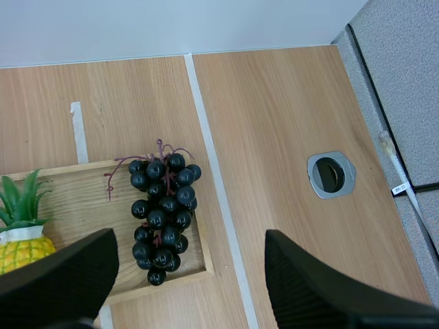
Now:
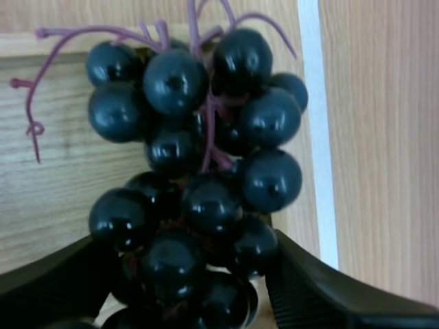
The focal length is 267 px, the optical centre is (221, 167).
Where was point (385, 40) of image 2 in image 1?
[243, 148]
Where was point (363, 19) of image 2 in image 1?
[232, 142]
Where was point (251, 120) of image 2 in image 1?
[178, 178]
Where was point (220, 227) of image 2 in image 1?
[171, 210]
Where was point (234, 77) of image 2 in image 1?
[173, 166]
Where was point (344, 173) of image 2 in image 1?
[234, 203]
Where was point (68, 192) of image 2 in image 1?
[116, 214]
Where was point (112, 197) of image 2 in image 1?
[138, 201]
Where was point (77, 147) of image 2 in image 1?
[120, 196]
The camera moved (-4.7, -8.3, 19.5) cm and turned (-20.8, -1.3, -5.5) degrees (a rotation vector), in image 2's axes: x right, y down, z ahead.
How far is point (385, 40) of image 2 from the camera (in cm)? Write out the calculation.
Same point in image 1: (243, 148)
Lens distortion: small
With the camera's turn undone = (243, 148) rotated by (20.8, 1.3, 5.5) degrees = (259, 46)
Parallax in x = 259 - 385 = -126 px
Pixels from centre = 259 - 221 = 38 px
Depth = (focal length * move right - pixels from centre * move ahead) / parallax = (267 * (-4.7) - 38 * 19.5) / (-126) = (-1254.9 - 741) / (-126) = -1995.9 / (-126) = 15.8 cm
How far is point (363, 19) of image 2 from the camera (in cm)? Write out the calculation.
Same point in image 1: (232, 142)
Lens distortion: small
With the camera's turn undone = (232, 142) rotated by (20.8, 1.3, 5.5) degrees = (247, 38)
Parallax in x = 247 - 363 = -116 px
Pixels from centre = 247 - 221 = 26 px
Depth = (focal length * move right - pixels from centre * move ahead) / parallax = (267 * (-4.7) - 26 * 19.5) / (-116) = (-1254.9 - 507) / (-116) = -1761.9 / (-116) = 15.2 cm
